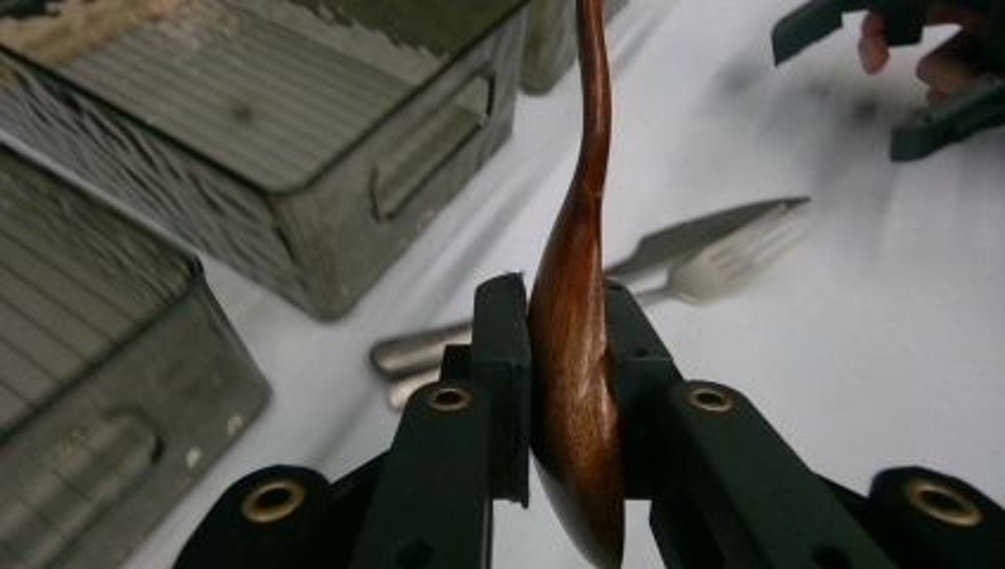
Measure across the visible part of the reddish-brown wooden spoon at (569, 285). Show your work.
True size ≈ 1.2 cm
Opposite edges: (535, 286), (606, 284)
Size in pixels = √((606 - 535)² + (286 - 284)²) = 71 px
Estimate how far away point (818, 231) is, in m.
0.263
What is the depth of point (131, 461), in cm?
13.9
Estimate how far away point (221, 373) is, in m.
0.155
